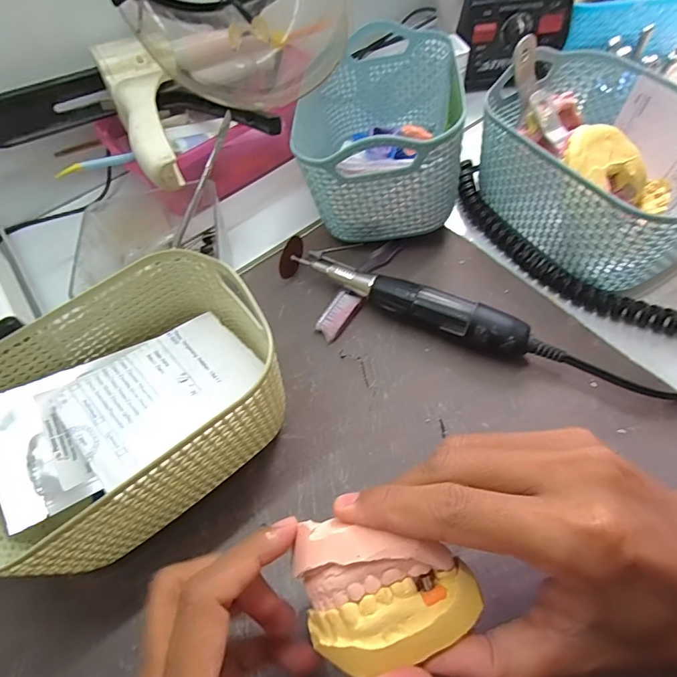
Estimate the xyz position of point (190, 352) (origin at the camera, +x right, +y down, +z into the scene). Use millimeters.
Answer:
(-92, 9, 273)

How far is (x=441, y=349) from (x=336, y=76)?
266mm

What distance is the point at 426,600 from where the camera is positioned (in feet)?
0.53

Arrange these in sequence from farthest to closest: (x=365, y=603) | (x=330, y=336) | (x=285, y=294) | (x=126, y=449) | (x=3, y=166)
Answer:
(x=3, y=166), (x=285, y=294), (x=330, y=336), (x=126, y=449), (x=365, y=603)

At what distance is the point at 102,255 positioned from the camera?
330 mm

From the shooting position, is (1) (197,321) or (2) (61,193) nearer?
(1) (197,321)

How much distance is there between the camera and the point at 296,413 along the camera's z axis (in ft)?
0.93

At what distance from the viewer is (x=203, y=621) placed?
147 mm

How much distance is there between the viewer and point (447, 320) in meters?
0.29

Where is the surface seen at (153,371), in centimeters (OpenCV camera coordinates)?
(-11.0, 2.0, 26.0)

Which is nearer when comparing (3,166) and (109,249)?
(109,249)

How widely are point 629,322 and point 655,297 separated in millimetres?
38

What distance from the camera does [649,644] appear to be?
148 mm

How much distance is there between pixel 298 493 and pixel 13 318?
7.97 inches

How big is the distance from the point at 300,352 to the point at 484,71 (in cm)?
35.0

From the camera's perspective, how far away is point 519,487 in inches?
6.02

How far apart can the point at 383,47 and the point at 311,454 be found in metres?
0.34

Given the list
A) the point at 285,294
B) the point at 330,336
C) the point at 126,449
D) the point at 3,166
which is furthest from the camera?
the point at 3,166

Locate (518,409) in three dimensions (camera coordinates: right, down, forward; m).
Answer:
(0.113, 0.044, 0.274)

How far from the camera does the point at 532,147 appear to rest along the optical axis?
28.1cm

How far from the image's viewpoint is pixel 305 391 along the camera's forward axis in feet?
0.95

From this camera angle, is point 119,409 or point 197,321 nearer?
point 119,409

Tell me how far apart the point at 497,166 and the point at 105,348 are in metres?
0.30
